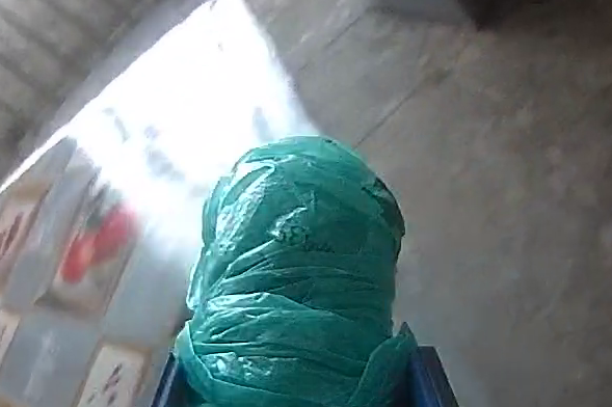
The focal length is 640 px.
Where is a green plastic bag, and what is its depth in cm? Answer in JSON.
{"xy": [293, 355], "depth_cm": 10.8}
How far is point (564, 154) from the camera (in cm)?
79.0
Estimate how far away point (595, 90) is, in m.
0.808
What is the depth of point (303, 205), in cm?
12.4
